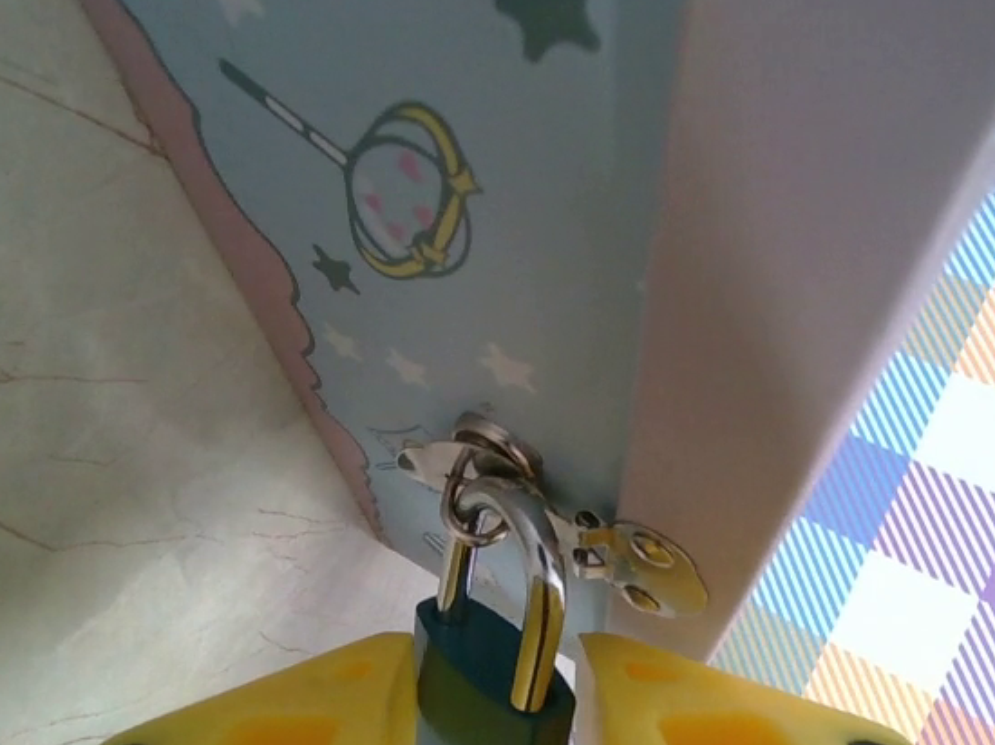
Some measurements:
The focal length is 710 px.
How much approach distance remains between the fingertips and the hasp at (637,565)? Tell me briefly. -> 9 mm.
What's the move from fingertips to the cartoon tin at (467,129), per gripper axis? Tell me briefly. -> Looks like 3 mm left, 67 mm up and 9 mm back.
Which way and how far, horizontally and vertically, to line the fingers up with the hasp at (637,565)? Answer in a sentence. -> I'd say 19 mm right and 10 mm up.
By how much, and which way, is the padlock at (480,680) off to the side of the gripper? Answer in a sentence. -> I'd say 2 mm left.
